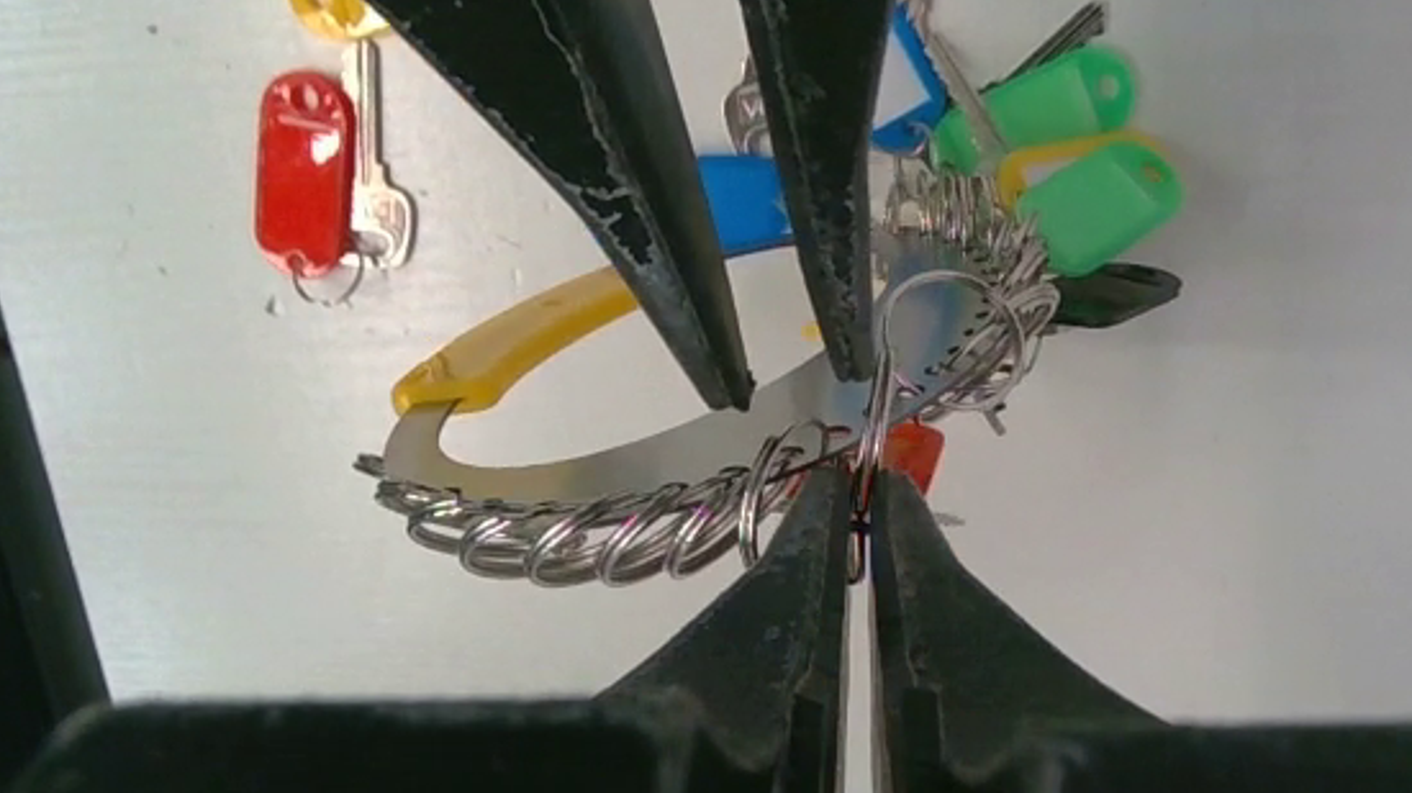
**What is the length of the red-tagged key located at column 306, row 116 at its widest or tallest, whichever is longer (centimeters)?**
4.8

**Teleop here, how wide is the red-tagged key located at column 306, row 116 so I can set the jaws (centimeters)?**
2.3

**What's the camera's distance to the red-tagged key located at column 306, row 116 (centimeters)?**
25.6

